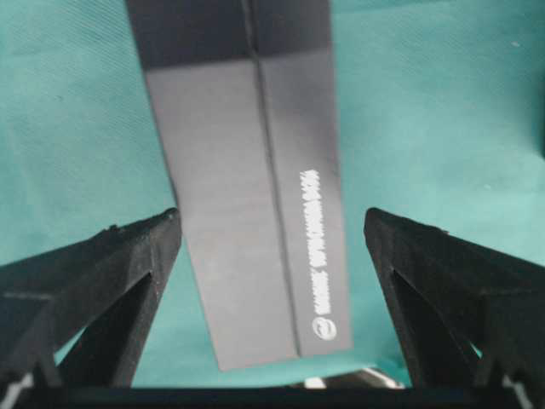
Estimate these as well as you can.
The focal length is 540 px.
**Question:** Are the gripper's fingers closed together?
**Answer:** No, they are apart.

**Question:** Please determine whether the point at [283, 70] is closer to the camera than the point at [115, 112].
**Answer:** Yes

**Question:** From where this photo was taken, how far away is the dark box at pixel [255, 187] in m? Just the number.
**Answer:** 0.159

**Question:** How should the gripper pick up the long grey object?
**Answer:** Center the jaws over its two long sides and close them gently.

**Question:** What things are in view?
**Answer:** A long grey box-like object with white markings lies on a teal cloth-like surface, between two dark gripper fingers.

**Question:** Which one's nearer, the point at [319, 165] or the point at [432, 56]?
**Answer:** point at [319, 165]

